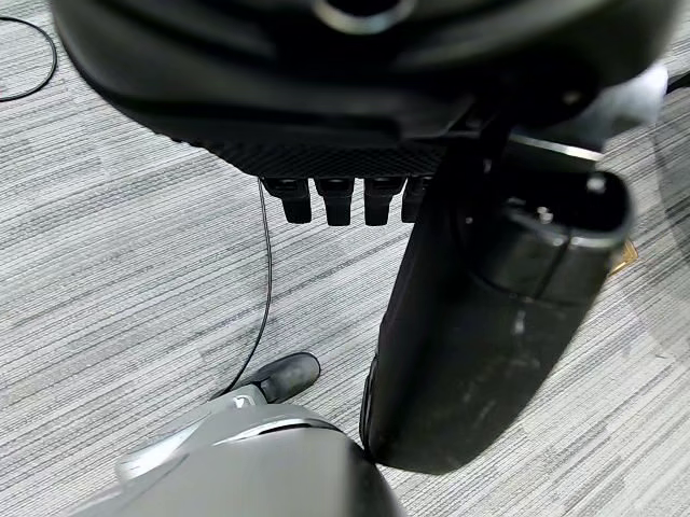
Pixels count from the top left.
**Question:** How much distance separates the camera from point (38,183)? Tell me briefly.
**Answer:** Point (38,183) sits about 56.6 cm away.

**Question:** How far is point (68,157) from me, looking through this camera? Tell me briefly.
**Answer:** It's about 58.0 cm away.

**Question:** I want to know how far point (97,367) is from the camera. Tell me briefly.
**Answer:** It's roughly 54.7 cm from the lens.

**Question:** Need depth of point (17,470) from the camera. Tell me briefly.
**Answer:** Maybe 50.6 cm.

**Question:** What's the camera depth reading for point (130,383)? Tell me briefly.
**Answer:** 55.2 cm, roughly.

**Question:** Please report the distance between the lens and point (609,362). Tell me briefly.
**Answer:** It's 73.0 cm away.

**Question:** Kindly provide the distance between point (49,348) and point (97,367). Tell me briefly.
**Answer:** ~8.3 cm

